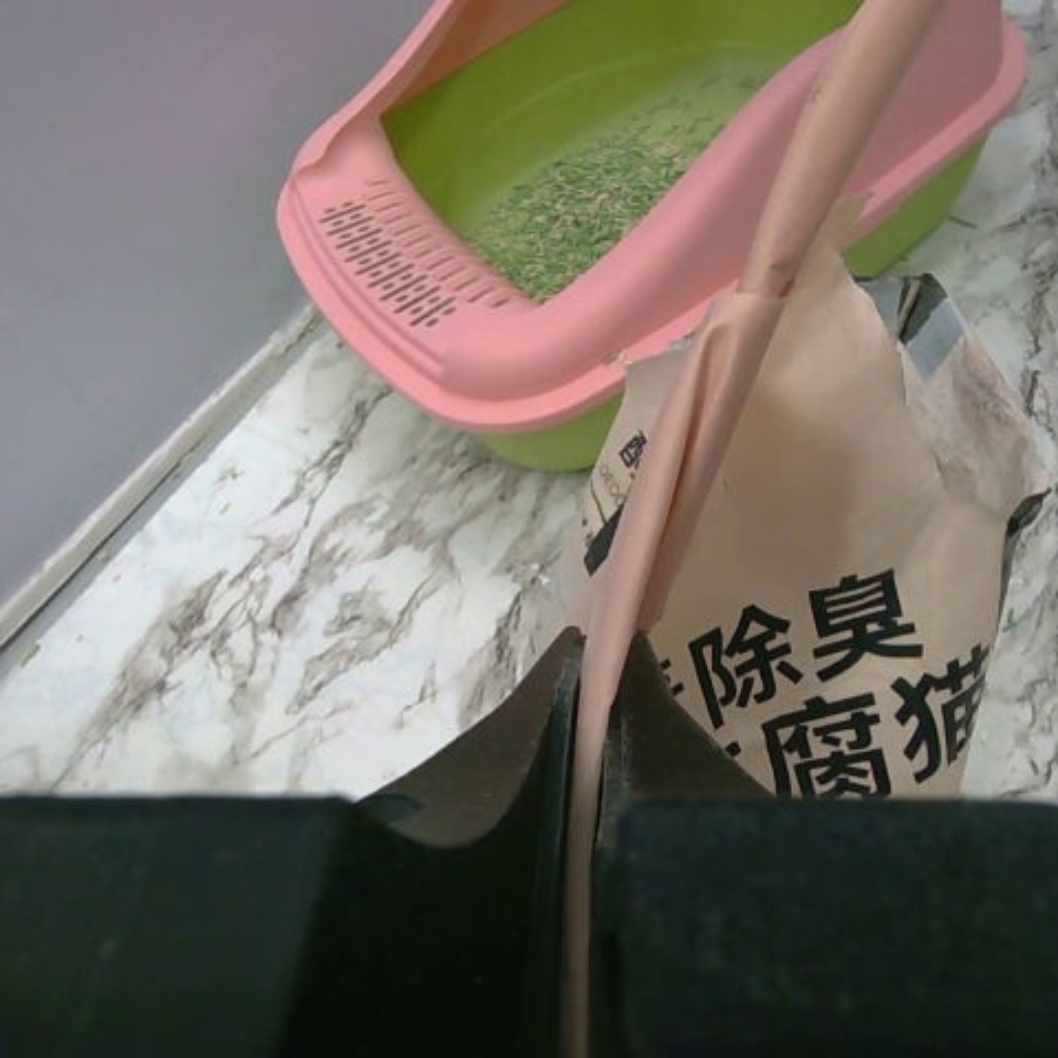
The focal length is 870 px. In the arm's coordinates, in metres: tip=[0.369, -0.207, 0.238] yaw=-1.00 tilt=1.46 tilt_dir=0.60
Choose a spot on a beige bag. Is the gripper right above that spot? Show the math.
Beige bag: pixel (805, 556)
Spot straight below the gripper: (741, 900)
Gap right in the picture: about 0.037 m
Gap up in the picture: about 0.028 m
Picture right, in the arm's axes = (cos(yaw), sin(yaw)) = (cos(-1.00), sin(-1.00)) = (0.540, -0.841)
Picture up, in the arm's axes = (-sin(yaw), cos(yaw)) = (0.841, 0.540)
Move = gap right * picture right + gap up * picture up = 0.037 * (0.540, -0.841) + 0.028 * (0.841, 0.540) = (0.044, -0.016) m
Goal = tip + move = (0.369, -0.207) + (0.044, -0.016) = (0.413, -0.223) m
Length of the move = sqrt(0.044^2 + (-0.016)^2) = 0.047 m
Lined up (within 0.02 m)? 0.047 >= 0.02, so no
